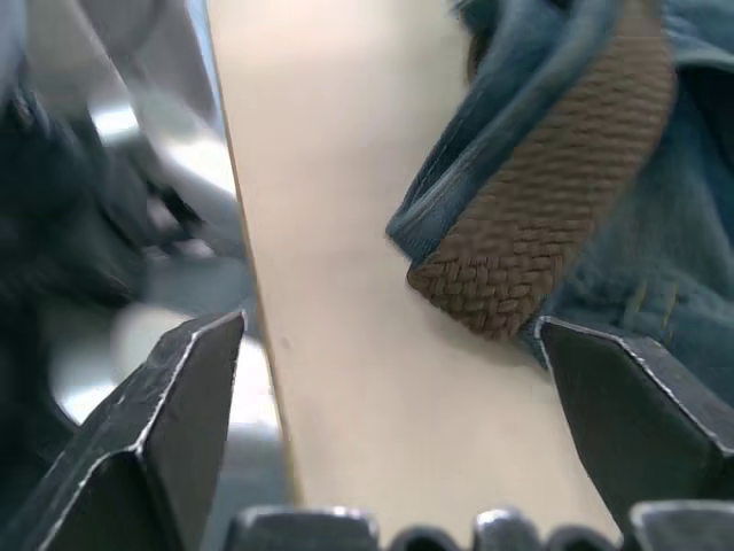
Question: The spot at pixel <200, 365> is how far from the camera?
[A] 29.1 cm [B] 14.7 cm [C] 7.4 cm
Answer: C

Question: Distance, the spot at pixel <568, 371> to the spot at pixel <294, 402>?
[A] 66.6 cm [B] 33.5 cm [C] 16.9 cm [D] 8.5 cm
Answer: D

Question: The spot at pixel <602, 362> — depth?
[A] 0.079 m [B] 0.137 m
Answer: A

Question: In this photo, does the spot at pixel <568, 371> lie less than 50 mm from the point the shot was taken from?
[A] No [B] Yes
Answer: A

